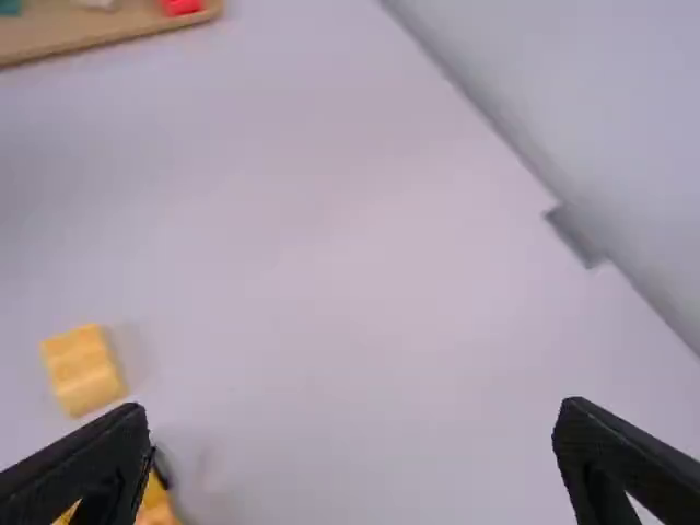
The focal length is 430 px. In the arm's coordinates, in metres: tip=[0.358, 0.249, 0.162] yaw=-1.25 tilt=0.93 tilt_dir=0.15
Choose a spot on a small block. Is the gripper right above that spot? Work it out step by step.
Small block: pixel (83, 371)
Spot straight below the gripper: (286, 461)
Offset right in the picture ≈ -0.121 m
Offset up in the picture ≈ 0.047 m
Picture right, in the arm's axes = (cos(yaw), sin(yaw)) = (cos(-1.25), sin(-1.25)) = (0.315, -0.949)
Picture up, in the arm's axes = (-sin(yaw), cos(yaw)) = (0.949, 0.315)
Move = offset right × picture right + offset up × picture up = -0.121 × (0.315, -0.949) + 0.047 × (0.949, 0.315) = (0.006, 0.130) m
Target = tip + move = (0.358, 0.249) + (0.006, 0.130) = (0.364, 0.379) m
Length of the move = √(0.006² + 0.130²) = 0.130 m
Lined up (within 0.02 m)? 0.130 ≥ 0.02, so no
